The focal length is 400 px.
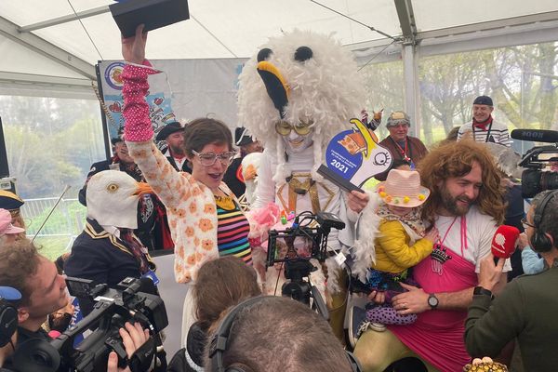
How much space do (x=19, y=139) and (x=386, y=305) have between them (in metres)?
5.52

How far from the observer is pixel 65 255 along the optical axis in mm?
2410

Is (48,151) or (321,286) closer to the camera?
(321,286)

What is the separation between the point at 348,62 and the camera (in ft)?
6.65

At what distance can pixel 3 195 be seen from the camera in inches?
89.2

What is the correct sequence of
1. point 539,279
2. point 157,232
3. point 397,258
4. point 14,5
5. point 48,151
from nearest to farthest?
point 539,279, point 397,258, point 157,232, point 14,5, point 48,151

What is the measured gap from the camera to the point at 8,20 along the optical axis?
4.84 metres

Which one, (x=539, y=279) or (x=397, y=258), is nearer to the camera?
(x=539, y=279)

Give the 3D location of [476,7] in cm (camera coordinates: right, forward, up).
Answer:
(215, 439, 194)

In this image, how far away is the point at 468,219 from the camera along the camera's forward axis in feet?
5.86

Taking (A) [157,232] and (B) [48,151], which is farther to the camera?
(B) [48,151]

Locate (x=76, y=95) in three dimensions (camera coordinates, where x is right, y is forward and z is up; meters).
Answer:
(-3.00, 5.98, 1.35)

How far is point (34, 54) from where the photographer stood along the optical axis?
207 inches

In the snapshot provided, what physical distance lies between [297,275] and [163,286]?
1.22 meters

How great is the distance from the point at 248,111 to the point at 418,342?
134cm

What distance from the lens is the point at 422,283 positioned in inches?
70.4

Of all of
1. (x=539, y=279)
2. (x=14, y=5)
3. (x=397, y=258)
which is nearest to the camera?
(x=539, y=279)

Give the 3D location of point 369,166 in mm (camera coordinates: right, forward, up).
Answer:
(404, 1797, 89)

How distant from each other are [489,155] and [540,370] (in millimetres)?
905

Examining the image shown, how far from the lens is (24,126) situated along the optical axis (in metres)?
5.46

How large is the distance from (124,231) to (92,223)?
0.16 meters

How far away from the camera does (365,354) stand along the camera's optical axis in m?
1.75

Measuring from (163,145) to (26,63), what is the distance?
296 cm
